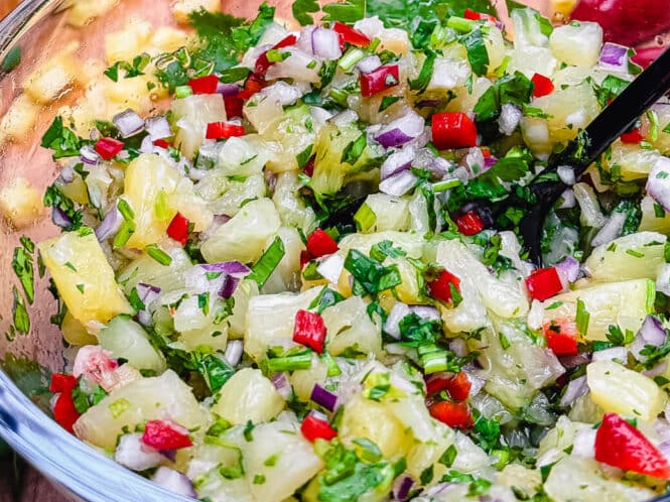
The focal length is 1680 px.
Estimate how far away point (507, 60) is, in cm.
42.8
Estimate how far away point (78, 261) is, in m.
0.382
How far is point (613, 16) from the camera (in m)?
0.500
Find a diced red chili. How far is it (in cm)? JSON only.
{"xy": [630, 450], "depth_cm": 33.4}
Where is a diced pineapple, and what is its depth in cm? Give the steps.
Pixel: (140, 409)
Edge pixels: (75, 427), (193, 395)
Span in the image = sqrt((193 - 75)**2 + (427 - 395)**2) = 122 px
Physical span ~ 2.6 cm
Distance = focal length * physical span / span in the image = 1680 * 2.6 / 122 = 35.8 cm
